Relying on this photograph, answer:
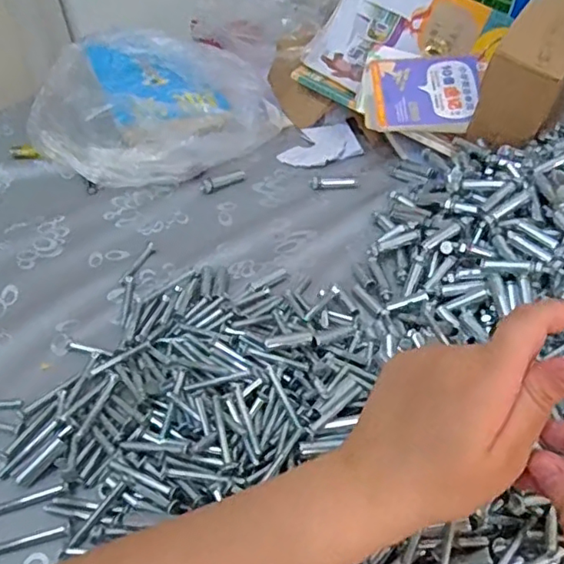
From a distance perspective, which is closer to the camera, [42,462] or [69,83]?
[42,462]

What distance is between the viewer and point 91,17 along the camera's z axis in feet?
3.958

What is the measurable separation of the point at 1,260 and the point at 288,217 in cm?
29.1

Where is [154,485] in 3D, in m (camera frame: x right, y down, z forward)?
(-0.086, 0.138, 0.392)

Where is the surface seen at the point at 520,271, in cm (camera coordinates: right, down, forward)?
(20.7, -0.9, 49.6)

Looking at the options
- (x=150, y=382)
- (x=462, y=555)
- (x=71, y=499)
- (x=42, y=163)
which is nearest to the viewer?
(x=462, y=555)

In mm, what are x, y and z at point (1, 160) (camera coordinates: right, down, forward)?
(-324, -141, 674)

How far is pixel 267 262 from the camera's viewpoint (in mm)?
567

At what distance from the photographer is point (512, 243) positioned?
52.1 centimetres

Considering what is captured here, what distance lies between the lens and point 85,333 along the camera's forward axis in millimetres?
506

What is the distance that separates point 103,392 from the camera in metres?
0.451

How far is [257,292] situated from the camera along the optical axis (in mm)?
533

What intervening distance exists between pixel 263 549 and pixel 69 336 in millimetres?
308

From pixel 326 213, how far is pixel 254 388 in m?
0.248

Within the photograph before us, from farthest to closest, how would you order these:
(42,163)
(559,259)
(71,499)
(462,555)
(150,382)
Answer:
(42,163), (559,259), (150,382), (71,499), (462,555)

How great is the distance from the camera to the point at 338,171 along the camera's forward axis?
0.672 meters

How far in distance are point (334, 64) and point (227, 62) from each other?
0.134 m

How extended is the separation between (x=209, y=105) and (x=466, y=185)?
0.342 m

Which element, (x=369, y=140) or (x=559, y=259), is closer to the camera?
(x=559, y=259)

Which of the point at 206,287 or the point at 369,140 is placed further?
the point at 369,140

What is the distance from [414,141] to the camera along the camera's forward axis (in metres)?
0.677

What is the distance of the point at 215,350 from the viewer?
465mm

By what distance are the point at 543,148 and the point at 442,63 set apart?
6.54 inches
